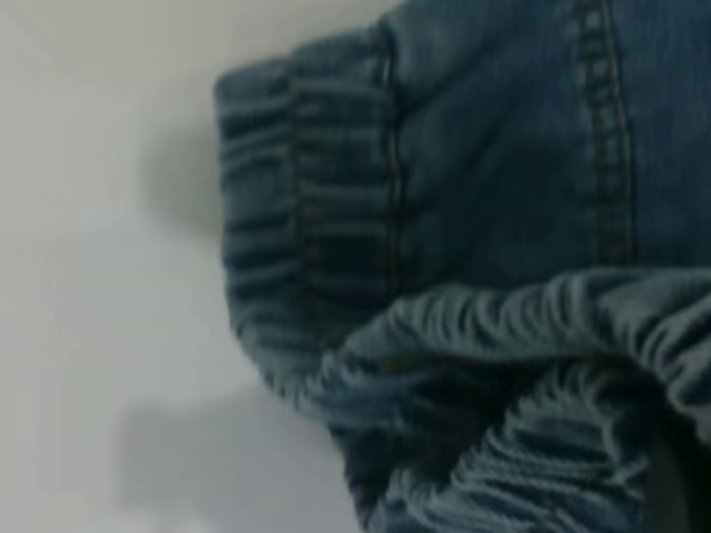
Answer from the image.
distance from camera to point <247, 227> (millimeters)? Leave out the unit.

228

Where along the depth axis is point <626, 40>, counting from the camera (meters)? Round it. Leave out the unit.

0.24

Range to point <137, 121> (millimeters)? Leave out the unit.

249

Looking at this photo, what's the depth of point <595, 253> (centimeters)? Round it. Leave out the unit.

23

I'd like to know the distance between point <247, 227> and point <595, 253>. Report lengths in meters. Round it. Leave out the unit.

0.08

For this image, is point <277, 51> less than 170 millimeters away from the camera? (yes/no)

no

